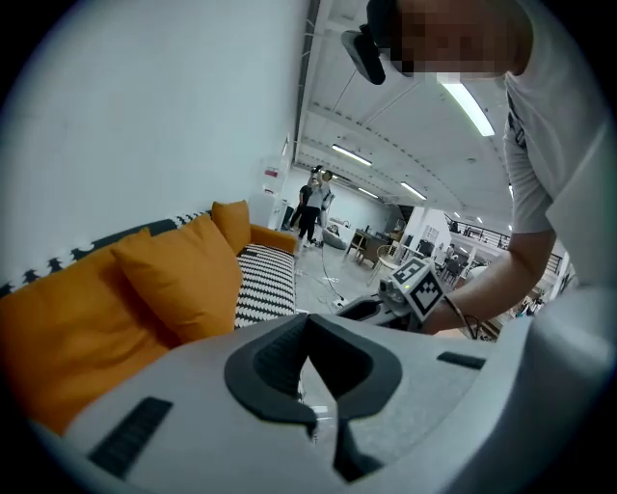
From the camera, how far is the surface at [385, 143]? Answer: 281.4 cm
the depth at the surface at [272, 292]? Answer: 77.9 cm
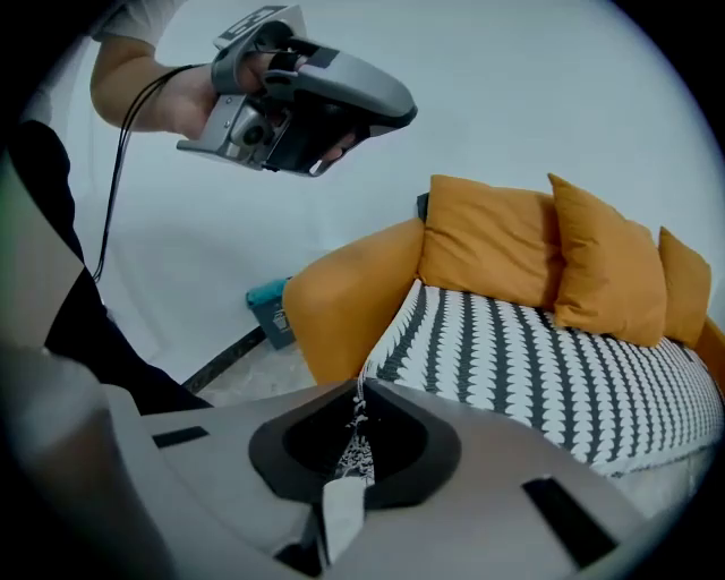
From the camera, how far is the surface at [355, 130]? Answer: 10.0 cm
the depth at the surface at [485, 209]? Answer: 44.8 cm
